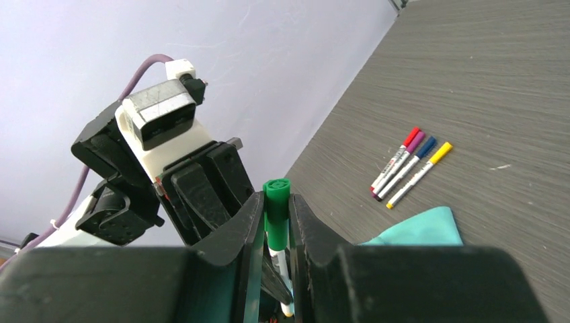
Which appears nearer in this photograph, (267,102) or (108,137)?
(108,137)

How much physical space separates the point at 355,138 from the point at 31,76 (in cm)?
65.6

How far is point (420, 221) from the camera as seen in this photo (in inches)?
16.82

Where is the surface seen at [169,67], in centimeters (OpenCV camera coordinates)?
(-8.7, -7.5, 22.4)

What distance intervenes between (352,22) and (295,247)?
31.40 inches

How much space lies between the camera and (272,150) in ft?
2.61

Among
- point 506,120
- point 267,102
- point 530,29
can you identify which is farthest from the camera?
point 267,102

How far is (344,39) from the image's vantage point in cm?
75.9

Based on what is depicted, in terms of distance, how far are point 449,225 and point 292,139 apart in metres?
0.48

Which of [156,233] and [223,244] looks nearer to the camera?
[223,244]

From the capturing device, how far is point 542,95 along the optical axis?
394 mm

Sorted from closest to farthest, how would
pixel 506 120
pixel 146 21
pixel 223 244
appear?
pixel 223 244 < pixel 506 120 < pixel 146 21

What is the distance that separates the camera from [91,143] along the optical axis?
25.5 centimetres

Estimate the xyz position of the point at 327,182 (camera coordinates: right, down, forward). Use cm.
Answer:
(9.9, 3.7, 63.6)

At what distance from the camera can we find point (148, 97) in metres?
0.19

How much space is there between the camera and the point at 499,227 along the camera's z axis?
35.9 cm

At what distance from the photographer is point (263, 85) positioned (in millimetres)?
723

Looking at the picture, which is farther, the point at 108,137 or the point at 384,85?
the point at 384,85

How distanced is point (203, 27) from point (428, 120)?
1.629 ft

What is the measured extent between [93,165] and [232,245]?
25.7 centimetres

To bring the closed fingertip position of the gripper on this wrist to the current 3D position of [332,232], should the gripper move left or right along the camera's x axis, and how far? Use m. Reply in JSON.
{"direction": "right", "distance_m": 0.019}

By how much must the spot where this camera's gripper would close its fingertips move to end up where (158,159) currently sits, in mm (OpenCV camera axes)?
(-90, -23, 68)

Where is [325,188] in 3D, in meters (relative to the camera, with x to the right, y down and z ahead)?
(0.095, 0.051, 0.629)

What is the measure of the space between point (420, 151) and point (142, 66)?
0.43 metres

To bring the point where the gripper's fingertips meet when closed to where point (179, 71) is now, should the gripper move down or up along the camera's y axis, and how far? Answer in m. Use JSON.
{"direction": "up", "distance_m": 0.089}

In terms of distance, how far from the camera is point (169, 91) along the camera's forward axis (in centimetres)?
19.7

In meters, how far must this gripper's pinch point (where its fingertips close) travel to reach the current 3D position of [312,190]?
0.52
